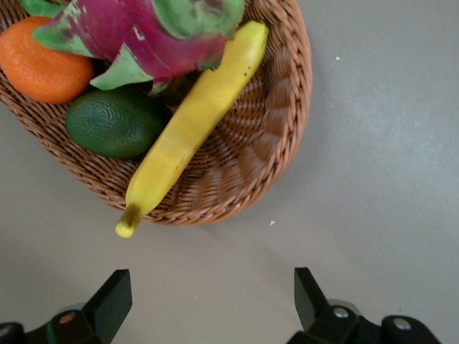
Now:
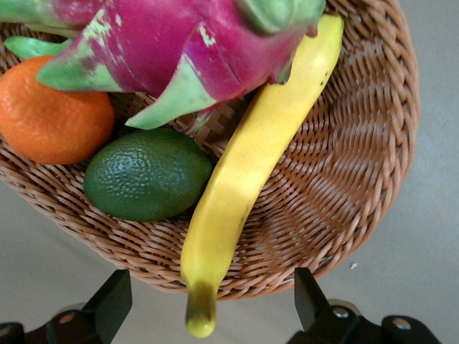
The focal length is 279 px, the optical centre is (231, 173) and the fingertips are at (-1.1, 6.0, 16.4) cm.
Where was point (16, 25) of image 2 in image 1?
out of view
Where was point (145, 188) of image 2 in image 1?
[106, 132]
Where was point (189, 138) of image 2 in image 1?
[149, 99]
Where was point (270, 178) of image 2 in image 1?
[213, 141]
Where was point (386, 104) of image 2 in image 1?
[288, 100]
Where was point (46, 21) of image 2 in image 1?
out of view
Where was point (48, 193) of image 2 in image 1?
[39, 123]
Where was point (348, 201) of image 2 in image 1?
[257, 167]
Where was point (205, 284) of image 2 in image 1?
[135, 205]
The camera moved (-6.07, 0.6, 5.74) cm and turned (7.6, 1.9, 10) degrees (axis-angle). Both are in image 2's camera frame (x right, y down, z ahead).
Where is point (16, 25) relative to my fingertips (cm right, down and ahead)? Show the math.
Same point in image 1: out of view, so can't triangulate
Depth by eye ≈ 18.2 cm
Right of the camera ≈ -14.2 cm
Down from the camera ≈ -9.8 cm
From the fingertips = (right, down, depth) - fingertips = (-14.2, -9.8, 18.2) - (-1.1, 6.0, 16.4) = (-13.1, -15.8, 1.8) cm
Between the fingers? no
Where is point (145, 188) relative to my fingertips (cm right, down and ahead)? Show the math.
Same point in image 1: (106, 132)
Lens distortion: small
With the camera's turn undone = (106, 132) rotated by (-7.6, -1.9, -10) degrees = (93, 192)
Parallax in x = 93 - 145 = -52 px
Pixels from centre = 93 - 231 = -138 px
Depth = (focal length * move right - pixels from centre * move ahead) / parallax = (279 * (-6.07) - (-138) * 5.74) / (-52) = (-1693.53 - (-792.12)) / (-52) = -901.41 / (-52) = 17.3 cm
Right of the camera = (x - centre x) * depth / focal length = (145 - 231) * 17.3 / 279 = -5.3 cm
Down from the camera = (y - centre y) * depth / focal length = (188 - 173) * 17.3 / 279 = 0.9 cm
From the fingertips = (right, down, depth) - fingertips = (-5.3, 0.9, 17.3) - (-1.1, 6.0, 16.4) = (-4.2, -5.1, 0.9) cm
Between the fingers? no
